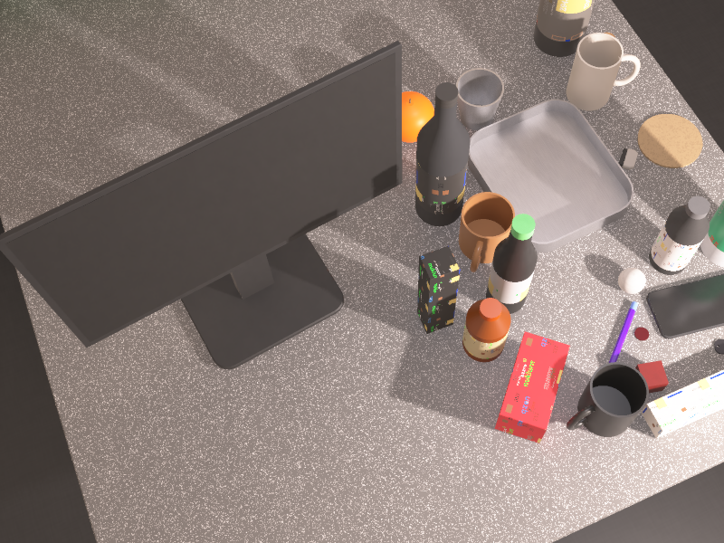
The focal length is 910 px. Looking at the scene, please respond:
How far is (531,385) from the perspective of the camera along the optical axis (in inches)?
49.33

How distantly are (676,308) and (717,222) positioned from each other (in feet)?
0.458

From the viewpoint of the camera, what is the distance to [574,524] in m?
1.239

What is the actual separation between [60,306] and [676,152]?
3.230 ft

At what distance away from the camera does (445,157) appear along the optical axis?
1273 millimetres

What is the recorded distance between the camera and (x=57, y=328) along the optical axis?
4.586ft

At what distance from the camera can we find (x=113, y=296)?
3.848 feet

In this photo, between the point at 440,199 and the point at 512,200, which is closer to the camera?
the point at 440,199

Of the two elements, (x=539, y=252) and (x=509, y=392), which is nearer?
(x=509, y=392)

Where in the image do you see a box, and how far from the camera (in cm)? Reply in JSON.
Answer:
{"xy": [437, 289], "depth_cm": 123.0}

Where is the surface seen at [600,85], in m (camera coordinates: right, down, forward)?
(0.385, -0.300, 1.468)

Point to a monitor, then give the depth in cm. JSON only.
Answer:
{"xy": [225, 219], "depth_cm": 116.4}

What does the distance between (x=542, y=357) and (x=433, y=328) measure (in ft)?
0.566

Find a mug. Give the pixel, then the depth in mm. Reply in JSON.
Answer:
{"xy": [595, 80], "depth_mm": 1457}

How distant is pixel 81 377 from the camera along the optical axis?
1.361m

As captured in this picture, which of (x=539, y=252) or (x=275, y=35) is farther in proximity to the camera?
(x=275, y=35)

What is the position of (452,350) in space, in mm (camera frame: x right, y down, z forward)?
(136, 118, 1355)

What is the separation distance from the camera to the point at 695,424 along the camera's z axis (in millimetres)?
1291

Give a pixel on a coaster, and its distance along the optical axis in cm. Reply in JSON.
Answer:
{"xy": [670, 140], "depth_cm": 149.3}

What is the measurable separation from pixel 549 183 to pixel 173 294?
62.8 centimetres

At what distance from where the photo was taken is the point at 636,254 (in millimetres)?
1411
